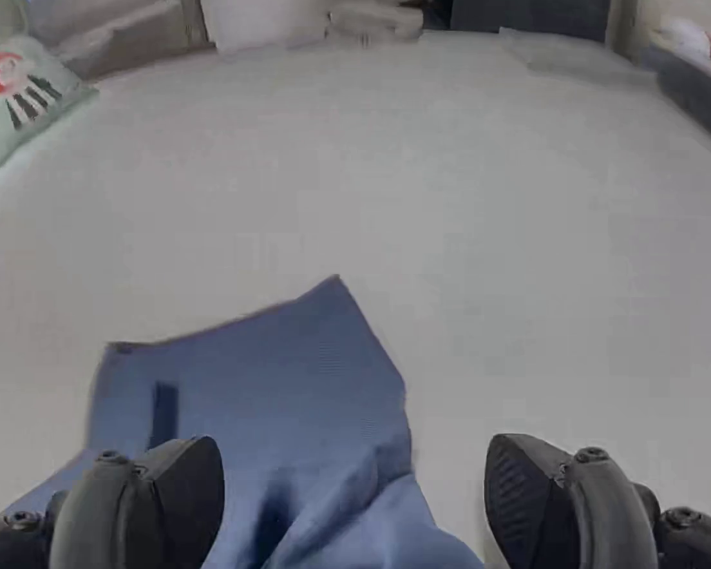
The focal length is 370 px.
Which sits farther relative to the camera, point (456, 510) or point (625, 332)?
point (625, 332)

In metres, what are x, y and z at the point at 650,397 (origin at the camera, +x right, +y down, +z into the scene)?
(0.167, 0.065, 0.158)

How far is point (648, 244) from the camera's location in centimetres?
23.6

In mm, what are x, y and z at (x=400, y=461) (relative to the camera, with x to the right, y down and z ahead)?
(20, 82, 156)

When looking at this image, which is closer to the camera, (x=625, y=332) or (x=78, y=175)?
(x=625, y=332)

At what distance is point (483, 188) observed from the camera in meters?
0.295

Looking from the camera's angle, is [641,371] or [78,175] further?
[78,175]

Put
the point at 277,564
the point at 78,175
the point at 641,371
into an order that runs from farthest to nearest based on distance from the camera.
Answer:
the point at 78,175 > the point at 641,371 > the point at 277,564

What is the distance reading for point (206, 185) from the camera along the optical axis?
0.335 metres

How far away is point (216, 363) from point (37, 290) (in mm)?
230

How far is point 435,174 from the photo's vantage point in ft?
1.027

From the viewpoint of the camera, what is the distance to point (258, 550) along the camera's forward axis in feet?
0.428

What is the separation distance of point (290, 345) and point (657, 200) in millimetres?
363

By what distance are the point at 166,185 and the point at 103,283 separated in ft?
0.451

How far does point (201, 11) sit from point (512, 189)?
2707mm

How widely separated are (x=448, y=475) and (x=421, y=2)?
4.713 feet

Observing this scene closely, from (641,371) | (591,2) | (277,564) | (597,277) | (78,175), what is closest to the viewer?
(277,564)

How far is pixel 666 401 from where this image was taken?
154 mm

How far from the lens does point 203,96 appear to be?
1.808 feet

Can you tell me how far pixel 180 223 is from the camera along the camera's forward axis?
0.972 feet

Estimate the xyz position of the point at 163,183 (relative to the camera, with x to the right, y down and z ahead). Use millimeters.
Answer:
(-207, -107, 350)

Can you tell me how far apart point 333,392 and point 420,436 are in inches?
1.92

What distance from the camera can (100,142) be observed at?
487mm
